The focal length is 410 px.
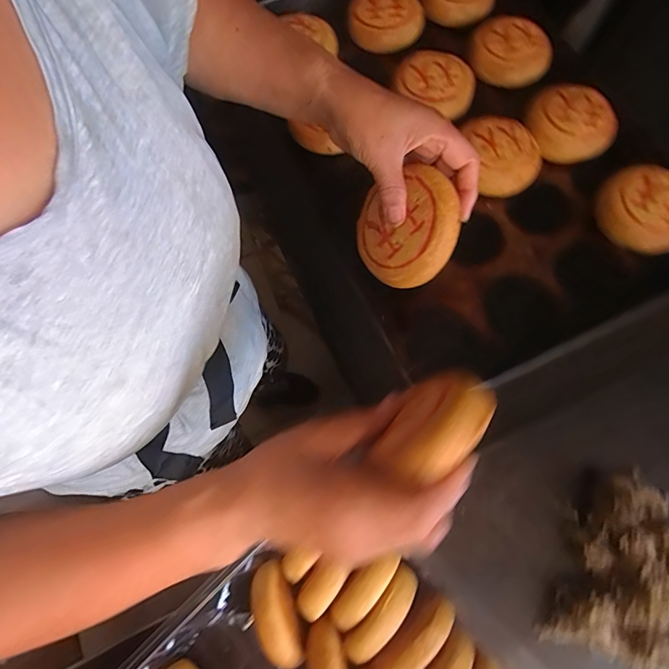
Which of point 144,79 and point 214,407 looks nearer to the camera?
point 144,79

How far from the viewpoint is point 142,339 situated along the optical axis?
0.248 meters

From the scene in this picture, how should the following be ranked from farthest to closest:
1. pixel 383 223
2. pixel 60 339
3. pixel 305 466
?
pixel 383 223
pixel 305 466
pixel 60 339

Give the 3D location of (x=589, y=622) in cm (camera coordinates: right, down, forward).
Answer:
(28.9, 32.6, 45.9)

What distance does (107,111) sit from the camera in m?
0.215

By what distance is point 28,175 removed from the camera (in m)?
0.175

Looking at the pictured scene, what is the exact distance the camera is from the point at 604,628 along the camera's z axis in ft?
1.494

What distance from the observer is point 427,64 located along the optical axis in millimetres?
512

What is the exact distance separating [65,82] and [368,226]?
0.793ft

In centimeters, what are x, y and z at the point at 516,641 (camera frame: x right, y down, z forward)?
(22.2, 37.5, 49.6)

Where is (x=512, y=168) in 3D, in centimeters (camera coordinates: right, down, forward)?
(20.2, -18.8, 46.1)

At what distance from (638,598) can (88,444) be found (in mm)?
590

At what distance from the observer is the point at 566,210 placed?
472mm

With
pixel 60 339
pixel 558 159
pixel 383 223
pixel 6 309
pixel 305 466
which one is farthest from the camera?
pixel 558 159

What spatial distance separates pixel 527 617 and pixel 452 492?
0.424 m

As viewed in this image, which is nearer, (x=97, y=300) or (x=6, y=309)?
(x=6, y=309)

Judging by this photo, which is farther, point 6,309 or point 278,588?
point 278,588

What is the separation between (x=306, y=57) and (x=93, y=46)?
0.533 ft

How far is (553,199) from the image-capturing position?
477 millimetres

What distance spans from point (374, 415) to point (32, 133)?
0.744ft

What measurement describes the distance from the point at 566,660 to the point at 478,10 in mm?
856

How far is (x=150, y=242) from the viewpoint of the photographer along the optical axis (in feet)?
0.822

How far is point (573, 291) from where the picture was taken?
17.26 inches
